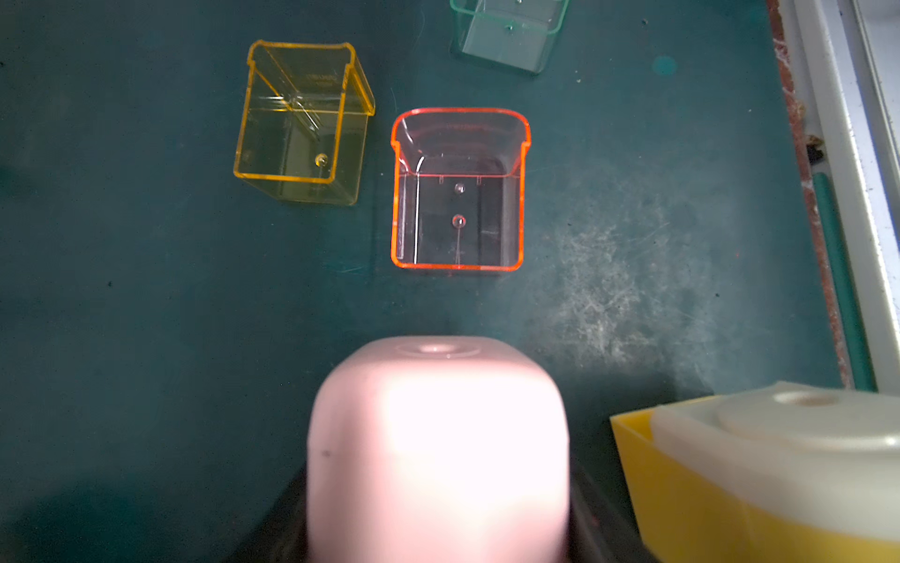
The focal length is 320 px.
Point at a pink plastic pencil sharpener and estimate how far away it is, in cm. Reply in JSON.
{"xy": [438, 439], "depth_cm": 6.5}
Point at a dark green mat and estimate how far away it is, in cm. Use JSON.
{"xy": [146, 317], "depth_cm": 15.3}
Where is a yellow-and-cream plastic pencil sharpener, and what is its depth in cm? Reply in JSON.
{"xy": [755, 468], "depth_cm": 6.9}
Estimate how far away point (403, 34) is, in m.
0.172
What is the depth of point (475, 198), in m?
0.153
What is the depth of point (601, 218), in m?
0.148
